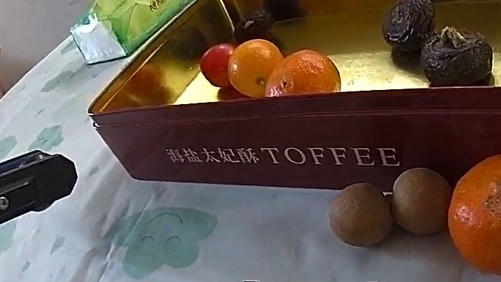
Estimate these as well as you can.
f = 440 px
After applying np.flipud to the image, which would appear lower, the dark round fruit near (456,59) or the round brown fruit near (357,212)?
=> the dark round fruit
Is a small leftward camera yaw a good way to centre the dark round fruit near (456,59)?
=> no
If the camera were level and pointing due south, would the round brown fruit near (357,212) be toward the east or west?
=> west
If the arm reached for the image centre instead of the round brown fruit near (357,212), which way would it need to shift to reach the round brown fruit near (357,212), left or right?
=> right
